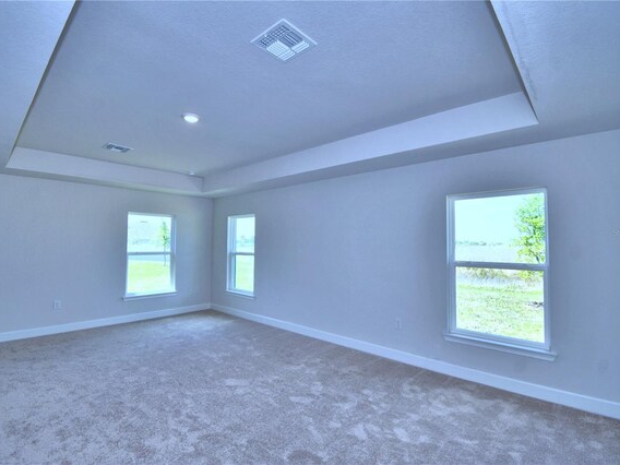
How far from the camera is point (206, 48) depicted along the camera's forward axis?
2.03m

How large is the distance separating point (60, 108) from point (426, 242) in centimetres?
381

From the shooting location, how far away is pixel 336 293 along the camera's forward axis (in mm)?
4576

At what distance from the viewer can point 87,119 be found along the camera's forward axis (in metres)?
3.17

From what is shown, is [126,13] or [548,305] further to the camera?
[548,305]

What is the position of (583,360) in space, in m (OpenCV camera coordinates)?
(2.25, 1.06, 2.80)

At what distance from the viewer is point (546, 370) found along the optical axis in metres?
2.95

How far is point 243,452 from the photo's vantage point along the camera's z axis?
2.13 metres

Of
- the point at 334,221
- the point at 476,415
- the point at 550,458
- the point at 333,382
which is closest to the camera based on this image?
the point at 550,458

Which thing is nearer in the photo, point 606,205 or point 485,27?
point 485,27

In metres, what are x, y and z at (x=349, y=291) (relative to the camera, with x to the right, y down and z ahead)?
(0.52, 0.79, 4.42)

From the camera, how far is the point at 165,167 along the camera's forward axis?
17.1 feet

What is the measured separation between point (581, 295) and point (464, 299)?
0.95m

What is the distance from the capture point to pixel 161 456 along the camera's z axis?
2068 mm

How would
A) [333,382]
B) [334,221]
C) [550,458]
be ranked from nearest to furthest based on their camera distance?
[550,458] → [333,382] → [334,221]

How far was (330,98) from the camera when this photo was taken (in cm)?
274

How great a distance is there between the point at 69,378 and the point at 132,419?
127 centimetres

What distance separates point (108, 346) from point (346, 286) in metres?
3.18

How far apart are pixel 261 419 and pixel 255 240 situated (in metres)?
3.58

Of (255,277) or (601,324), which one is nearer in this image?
(601,324)

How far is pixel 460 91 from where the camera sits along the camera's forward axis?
2626 mm

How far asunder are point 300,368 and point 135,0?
337cm

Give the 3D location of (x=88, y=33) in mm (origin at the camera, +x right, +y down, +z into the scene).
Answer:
(-1257, -1131, 1860)
